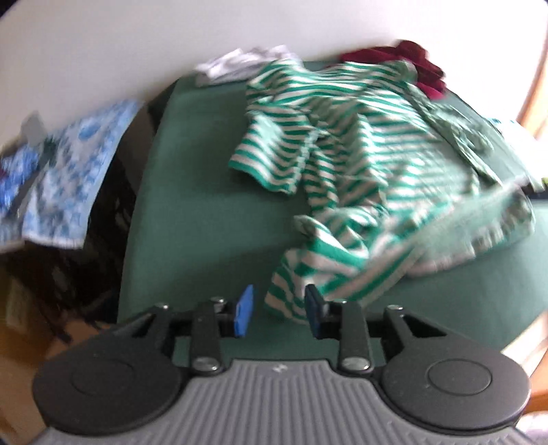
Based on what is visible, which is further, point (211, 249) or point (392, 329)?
point (211, 249)

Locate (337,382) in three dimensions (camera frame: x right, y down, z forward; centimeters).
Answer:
(1.5, 3.9, 5.4)

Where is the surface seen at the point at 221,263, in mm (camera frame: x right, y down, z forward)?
(-55, 34, 235)

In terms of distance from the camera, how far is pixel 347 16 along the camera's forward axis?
532mm

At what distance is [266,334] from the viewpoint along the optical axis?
0.193 meters

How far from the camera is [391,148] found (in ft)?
1.116

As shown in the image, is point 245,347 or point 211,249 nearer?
point 245,347

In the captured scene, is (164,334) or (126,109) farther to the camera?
(126,109)

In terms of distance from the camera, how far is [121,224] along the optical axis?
0.624m

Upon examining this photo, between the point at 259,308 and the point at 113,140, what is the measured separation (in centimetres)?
48.1

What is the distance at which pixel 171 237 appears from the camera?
25.5 centimetres

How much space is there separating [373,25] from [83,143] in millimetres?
864

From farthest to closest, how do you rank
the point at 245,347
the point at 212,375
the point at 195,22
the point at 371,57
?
1. the point at 371,57
2. the point at 195,22
3. the point at 245,347
4. the point at 212,375

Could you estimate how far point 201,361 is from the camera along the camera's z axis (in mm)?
61

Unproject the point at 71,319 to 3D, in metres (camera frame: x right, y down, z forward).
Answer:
(-0.712, 0.316, 0.609)

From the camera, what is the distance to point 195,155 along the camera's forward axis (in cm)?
34.2

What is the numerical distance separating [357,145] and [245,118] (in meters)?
0.197

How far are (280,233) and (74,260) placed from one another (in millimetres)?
1132

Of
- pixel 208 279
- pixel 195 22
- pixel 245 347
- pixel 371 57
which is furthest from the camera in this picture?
pixel 371 57

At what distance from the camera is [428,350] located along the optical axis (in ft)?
0.199

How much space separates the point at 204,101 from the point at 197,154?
20.0 centimetres

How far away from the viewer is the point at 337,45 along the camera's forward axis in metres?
0.609

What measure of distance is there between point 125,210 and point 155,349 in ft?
2.403
